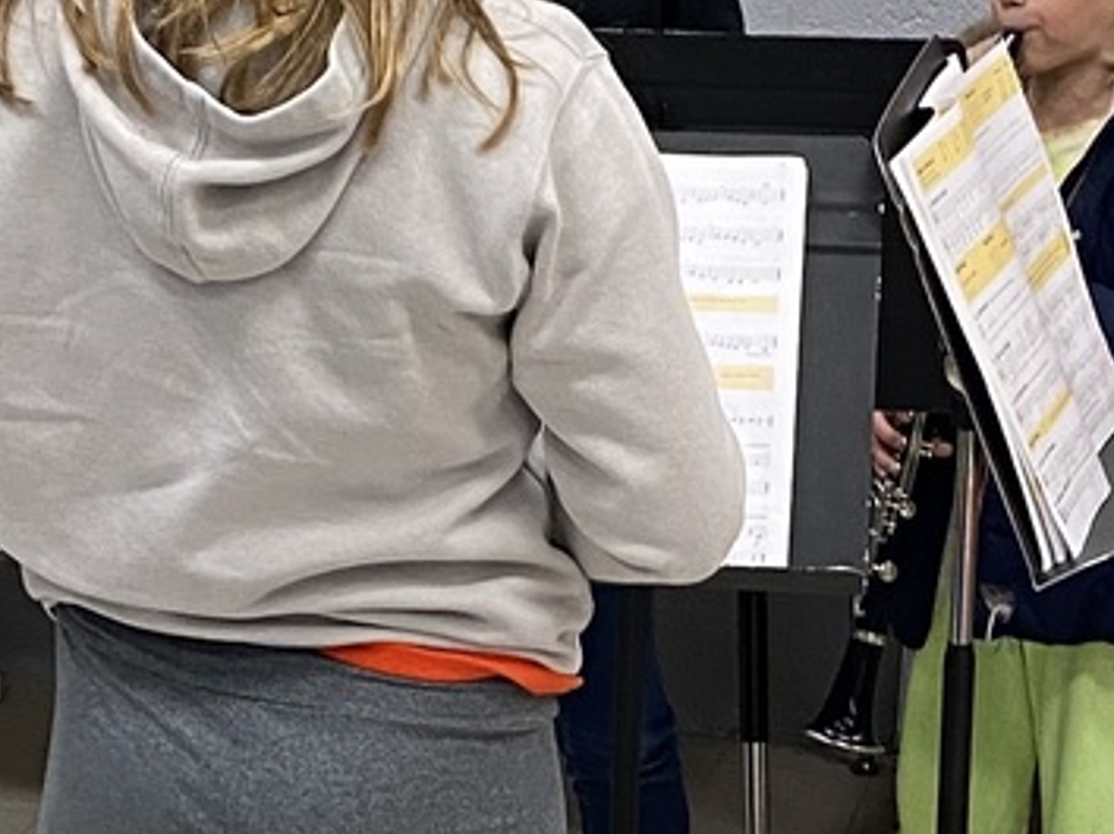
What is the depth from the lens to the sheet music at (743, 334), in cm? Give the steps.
Edge pixels: (749, 155), (731, 565)
Physical size across the view ≈ 25.4 cm
Apparent size = √((749 − 731)² + (565 − 155)²) = 410 px
Focal length ≈ 3280 px
Depth = focal length × physical size / apparent size = 3280 × 25.4 / 410 = 203.2 cm
